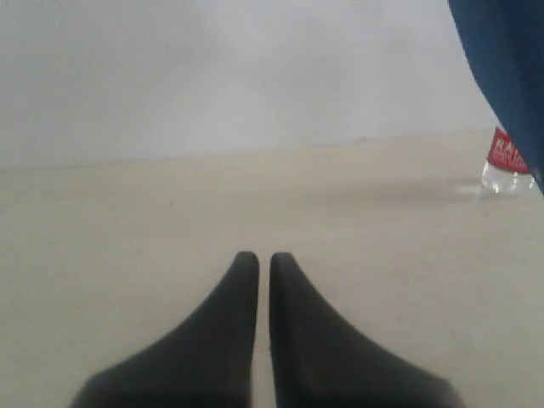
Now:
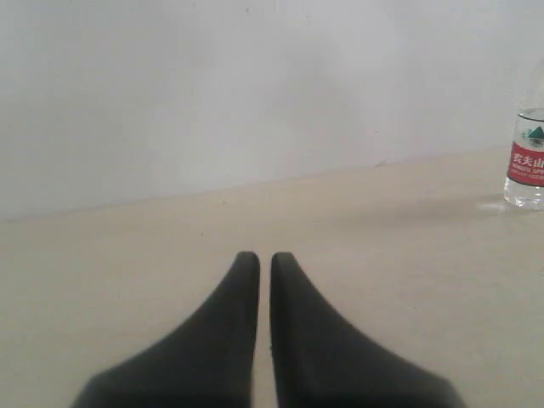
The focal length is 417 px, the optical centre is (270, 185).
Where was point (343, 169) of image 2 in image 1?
[326, 144]
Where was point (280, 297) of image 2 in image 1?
on the gripper
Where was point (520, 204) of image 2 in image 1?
[497, 190]
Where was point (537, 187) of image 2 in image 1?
[515, 174]
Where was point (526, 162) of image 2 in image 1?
[508, 149]
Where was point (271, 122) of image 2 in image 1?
[255, 92]
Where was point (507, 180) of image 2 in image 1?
[487, 165]
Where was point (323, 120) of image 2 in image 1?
[309, 92]
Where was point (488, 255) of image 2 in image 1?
[463, 239]
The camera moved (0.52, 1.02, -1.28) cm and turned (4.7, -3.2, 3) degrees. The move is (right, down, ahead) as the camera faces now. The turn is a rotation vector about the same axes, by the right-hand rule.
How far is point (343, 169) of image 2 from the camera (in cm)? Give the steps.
In image 1: (326, 144)
Lens distortion: small
With the camera's turn undone = (326, 144) rotated by (-4.7, 3.2, -3) degrees = (348, 175)
Parallax in y = 175 − 169 = 6 px, too small to triangulate
Estimated depth ≈ 72.4 cm
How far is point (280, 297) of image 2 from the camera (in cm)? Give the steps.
In image 1: it moves with the camera, so can't triangulate
Estimated depth ≈ 9.6 cm
